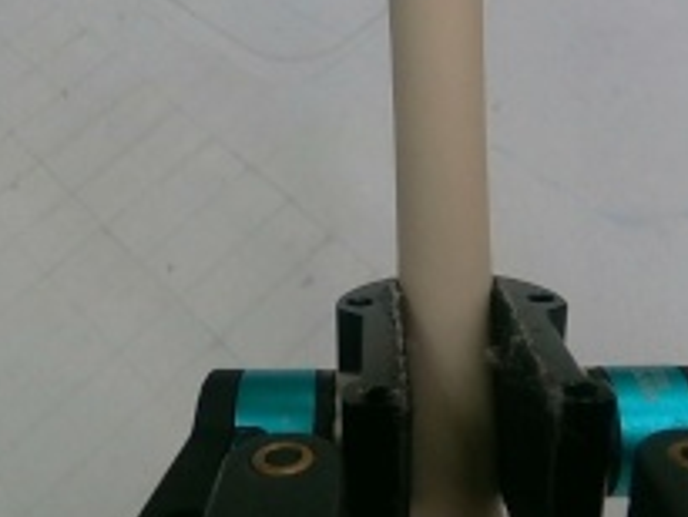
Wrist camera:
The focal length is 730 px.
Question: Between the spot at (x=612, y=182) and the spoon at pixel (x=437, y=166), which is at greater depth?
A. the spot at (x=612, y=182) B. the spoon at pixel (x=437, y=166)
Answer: A.

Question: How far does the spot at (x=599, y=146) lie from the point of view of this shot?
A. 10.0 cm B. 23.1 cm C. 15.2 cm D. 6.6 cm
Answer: B.

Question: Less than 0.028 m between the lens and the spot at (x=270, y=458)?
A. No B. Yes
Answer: A.

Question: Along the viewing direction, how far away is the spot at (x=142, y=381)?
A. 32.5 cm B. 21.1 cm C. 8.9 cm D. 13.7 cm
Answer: B.

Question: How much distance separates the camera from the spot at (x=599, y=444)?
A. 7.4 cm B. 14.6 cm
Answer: A.

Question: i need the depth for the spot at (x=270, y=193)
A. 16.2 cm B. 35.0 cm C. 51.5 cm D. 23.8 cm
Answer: D.

